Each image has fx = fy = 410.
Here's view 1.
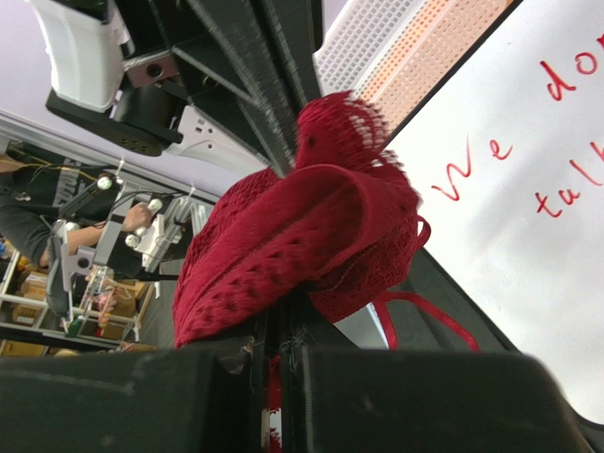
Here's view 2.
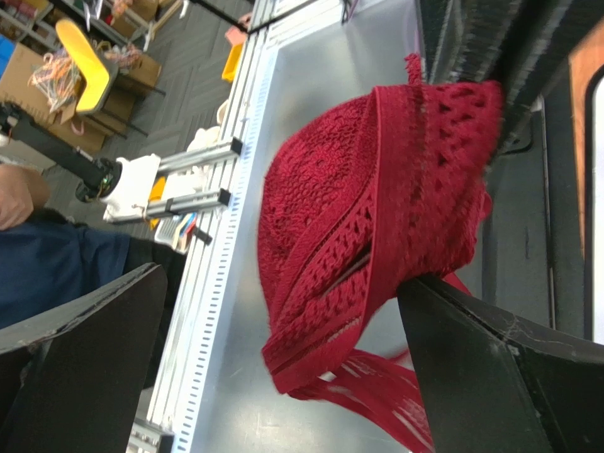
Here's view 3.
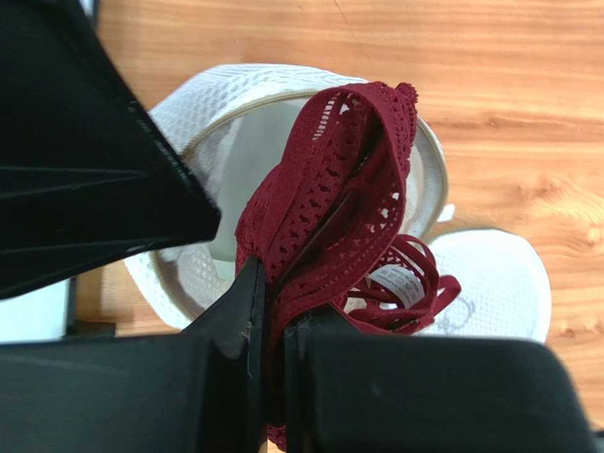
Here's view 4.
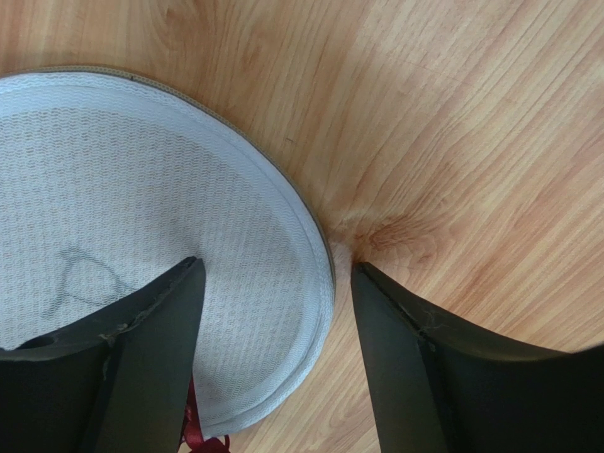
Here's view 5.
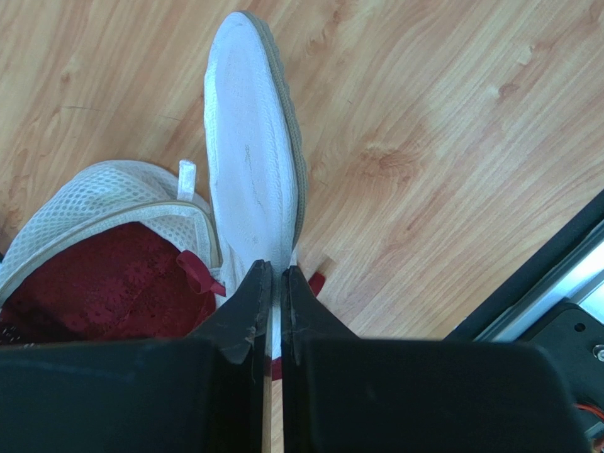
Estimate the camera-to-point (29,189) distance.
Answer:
about 364 mm
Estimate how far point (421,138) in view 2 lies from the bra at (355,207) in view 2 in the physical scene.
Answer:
about 25 mm
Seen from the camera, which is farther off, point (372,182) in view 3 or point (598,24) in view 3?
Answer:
point (598,24) in view 3
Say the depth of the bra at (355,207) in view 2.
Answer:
about 106 mm
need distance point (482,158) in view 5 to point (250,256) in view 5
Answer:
about 188 mm
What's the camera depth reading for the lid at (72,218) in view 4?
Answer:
about 135 mm
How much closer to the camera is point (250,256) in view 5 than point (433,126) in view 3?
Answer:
157 mm
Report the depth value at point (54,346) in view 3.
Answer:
about 33 mm
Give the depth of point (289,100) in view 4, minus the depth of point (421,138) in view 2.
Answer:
32 mm
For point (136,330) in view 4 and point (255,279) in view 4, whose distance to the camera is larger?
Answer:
point (255,279) in view 4
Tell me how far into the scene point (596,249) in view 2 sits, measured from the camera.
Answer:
about 288 mm
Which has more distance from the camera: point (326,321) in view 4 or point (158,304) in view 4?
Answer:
point (326,321) in view 4
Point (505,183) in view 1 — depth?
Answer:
about 341 mm
